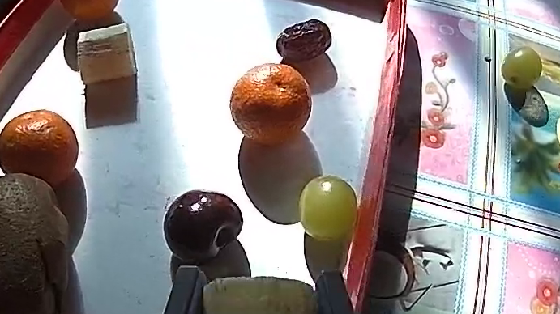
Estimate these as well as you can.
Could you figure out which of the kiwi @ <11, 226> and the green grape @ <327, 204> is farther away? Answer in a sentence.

For the kiwi @ <11, 226> versus the green grape @ <327, 204>, the deeper object is the green grape.

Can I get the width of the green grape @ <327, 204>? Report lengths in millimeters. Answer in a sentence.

The width of the green grape @ <327, 204> is 22 millimeters.

